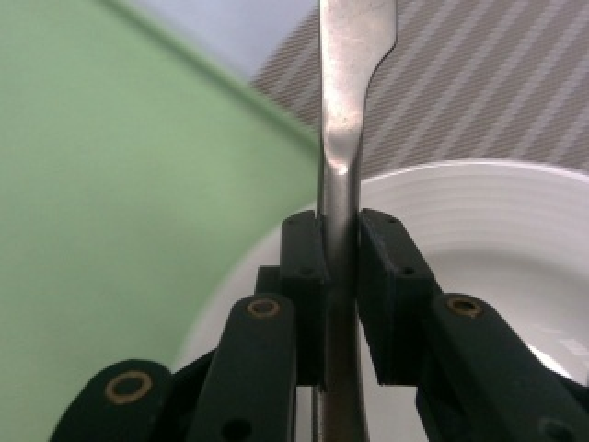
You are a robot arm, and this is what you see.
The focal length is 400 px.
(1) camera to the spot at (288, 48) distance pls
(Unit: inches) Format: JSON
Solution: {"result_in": 7.4}
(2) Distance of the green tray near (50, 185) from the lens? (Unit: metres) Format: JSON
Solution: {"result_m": 0.192}
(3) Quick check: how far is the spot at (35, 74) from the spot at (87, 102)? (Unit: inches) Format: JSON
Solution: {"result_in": 1.4}
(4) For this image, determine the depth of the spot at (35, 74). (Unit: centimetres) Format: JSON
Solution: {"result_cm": 20.3}
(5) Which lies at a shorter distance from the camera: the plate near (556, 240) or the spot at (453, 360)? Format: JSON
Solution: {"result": "spot at (453, 360)"}
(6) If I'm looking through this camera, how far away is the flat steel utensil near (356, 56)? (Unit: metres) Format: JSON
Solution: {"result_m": 0.112}
